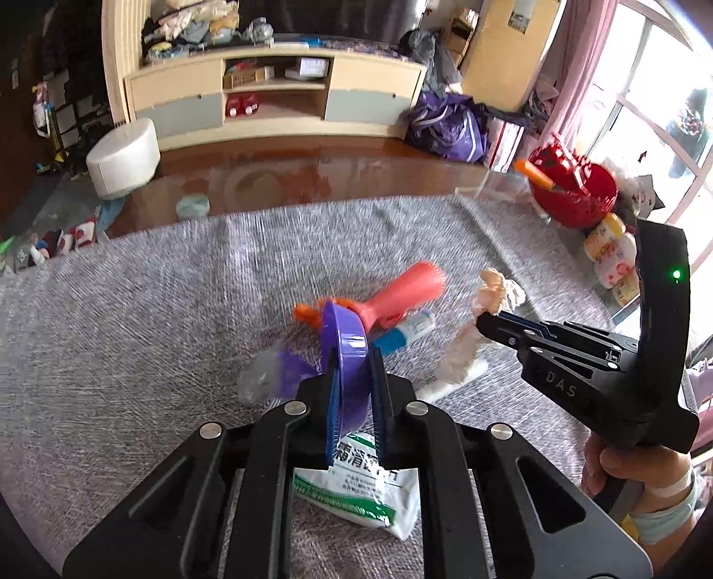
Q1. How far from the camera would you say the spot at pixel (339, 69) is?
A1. 98.7 centimeters

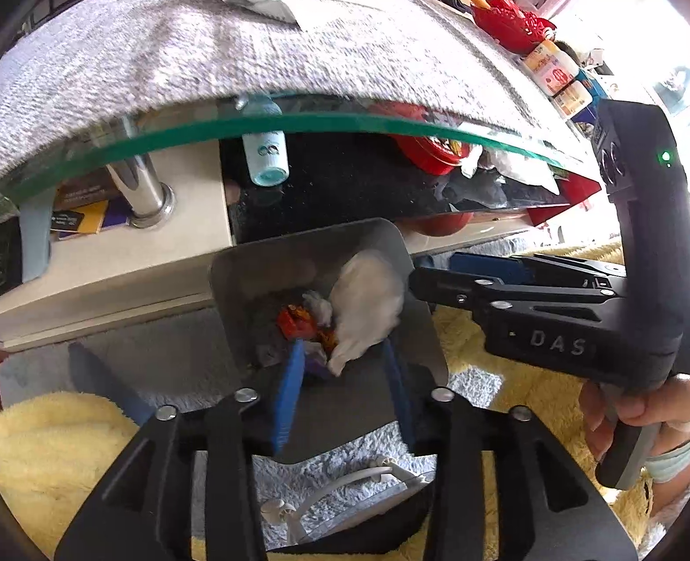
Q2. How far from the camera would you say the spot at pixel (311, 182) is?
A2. 28.4 centimeters

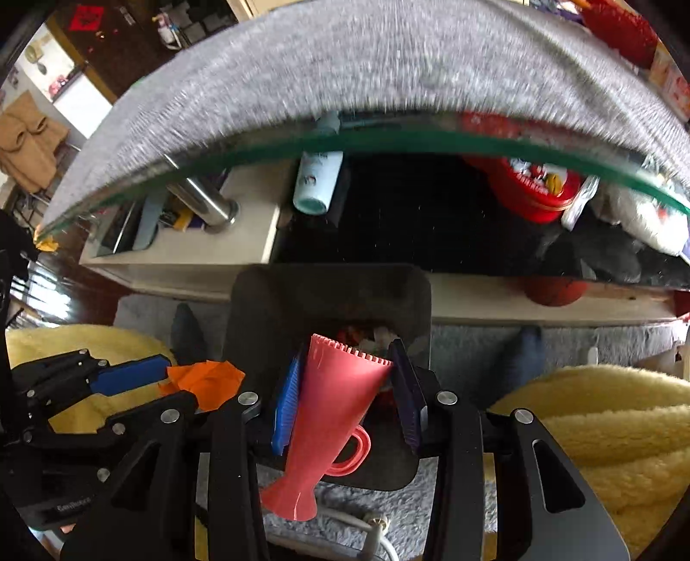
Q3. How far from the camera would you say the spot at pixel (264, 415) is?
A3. 7.4 centimeters

